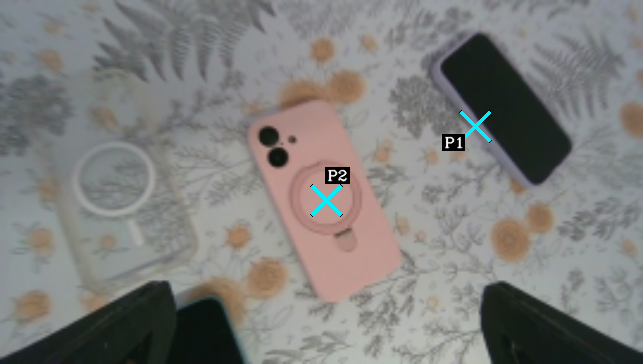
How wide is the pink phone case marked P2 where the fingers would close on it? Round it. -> around 7 centimeters
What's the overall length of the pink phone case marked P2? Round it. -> around 15 centimeters
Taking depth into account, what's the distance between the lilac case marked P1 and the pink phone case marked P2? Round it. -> around 16 centimeters
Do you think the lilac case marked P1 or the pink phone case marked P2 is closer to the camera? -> the pink phone case
